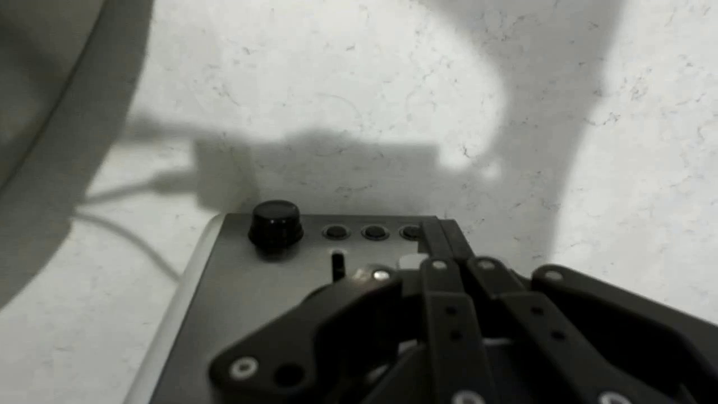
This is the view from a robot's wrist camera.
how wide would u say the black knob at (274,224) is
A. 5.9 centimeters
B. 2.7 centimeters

B

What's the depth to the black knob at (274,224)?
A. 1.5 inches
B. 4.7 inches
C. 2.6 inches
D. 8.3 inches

D

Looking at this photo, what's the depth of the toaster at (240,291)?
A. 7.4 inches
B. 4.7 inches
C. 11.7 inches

A

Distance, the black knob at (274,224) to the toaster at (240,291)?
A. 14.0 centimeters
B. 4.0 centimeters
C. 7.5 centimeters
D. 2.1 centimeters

B

